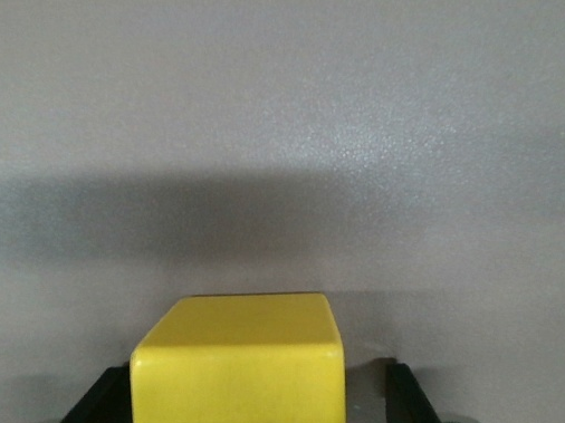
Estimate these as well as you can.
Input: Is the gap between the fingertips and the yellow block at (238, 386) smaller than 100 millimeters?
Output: Yes
